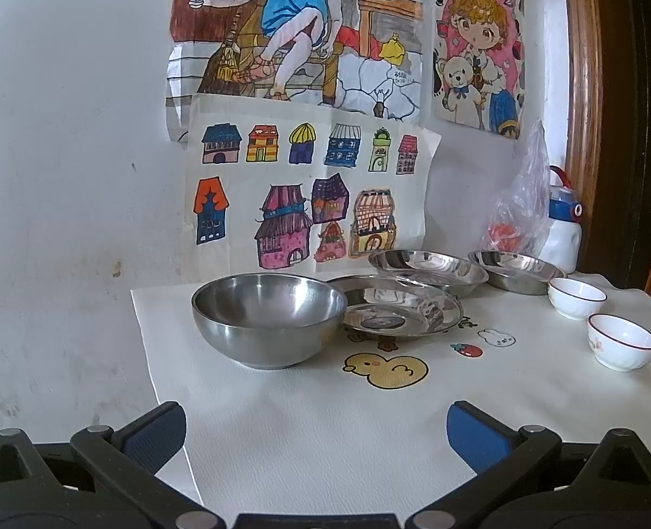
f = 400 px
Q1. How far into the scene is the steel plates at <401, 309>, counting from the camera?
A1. about 17.6 inches

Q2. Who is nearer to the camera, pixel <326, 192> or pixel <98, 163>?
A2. pixel <98, 163>

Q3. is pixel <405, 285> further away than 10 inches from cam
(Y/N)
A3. Y

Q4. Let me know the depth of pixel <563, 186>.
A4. about 27.2 inches

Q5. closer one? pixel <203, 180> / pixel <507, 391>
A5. pixel <507, 391>

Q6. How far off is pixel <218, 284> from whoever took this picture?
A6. about 13.4 inches

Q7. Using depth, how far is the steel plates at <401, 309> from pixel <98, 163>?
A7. about 14.9 inches

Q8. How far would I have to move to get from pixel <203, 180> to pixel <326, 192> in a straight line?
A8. about 6.5 inches

